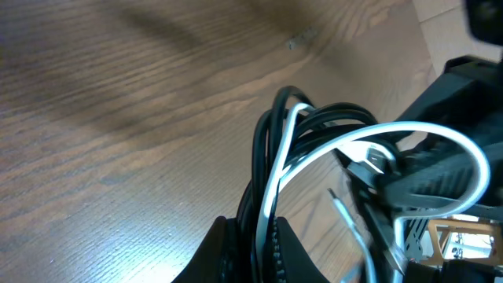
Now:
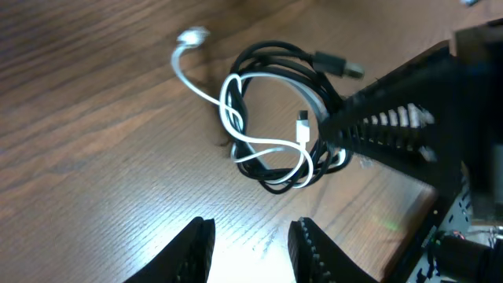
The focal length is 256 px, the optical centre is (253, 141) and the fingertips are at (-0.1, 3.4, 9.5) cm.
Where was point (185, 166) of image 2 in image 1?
[206, 186]
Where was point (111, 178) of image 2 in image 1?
[148, 192]
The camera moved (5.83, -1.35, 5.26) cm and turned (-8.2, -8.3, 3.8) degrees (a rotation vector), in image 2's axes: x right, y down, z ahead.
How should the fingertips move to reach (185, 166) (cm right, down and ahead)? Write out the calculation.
In image 1: (206, 186)
Lens distortion: small
Corrected for the turn = (206, 186) rotated by (8.2, 8.3, -3.8) degrees = (246, 150)
Parallax in x = 246 - 185 = 61 px
Pixels from centre = 246 - 253 = -7 px
Depth = (focal length * move right - pixels from centre * move ahead) / parallax = (256 * 5.83 - (-7) * 5.26) / 61 = (1492.48 - (-36.82)) / 61 = 1529.3 / 61 = 25.1 cm
Right of the camera = (x - centre x) * depth / focal length = (185 - 253) * 25.1 / 256 = -6.7 cm
Down from the camera = (y - centre y) * depth / focal length = (166 - 141) * 25.1 / 256 = 2.5 cm
From the fingertips = (right, down, depth) - fingertips = (-6.7, 2.5, 25.1) - (-0.1, 3.4, 9.5) = (-6.6, -0.9, 15.6) cm
Is that point where the fingertips would close? no
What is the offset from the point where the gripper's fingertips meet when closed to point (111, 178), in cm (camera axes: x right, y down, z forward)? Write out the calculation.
In image 1: (148, 192)
Lens distortion: small
Corrected for the turn = (148, 192) rotated by (8.2, 8.3, -3.8) degrees = (193, 158)
Parallax in x = 193 - 111 = 82 px
Pixels from centre = 193 - 253 = -60 px
Depth = (focal length * move right - pixels from centre * move ahead) / parallax = (256 * 5.83 - (-60) * 5.26) / 82 = (1492.48 - (-315.6)) / 82 = 1808.08 / 82 = 22.0 cm
Right of the camera = (x - centre x) * depth / focal length = (111 - 253) * 22.0 / 256 = -12.2 cm
Down from the camera = (y - centre y) * depth / focal length = (178 - 141) * 22.0 / 256 = 3.2 cm
From the fingertips = (right, down, depth) - fingertips = (-12.2, 3.2, 22.0) - (-0.1, 3.4, 9.5) = (-12.1, -0.2, 12.5) cm
Is that point where the fingertips would close? no
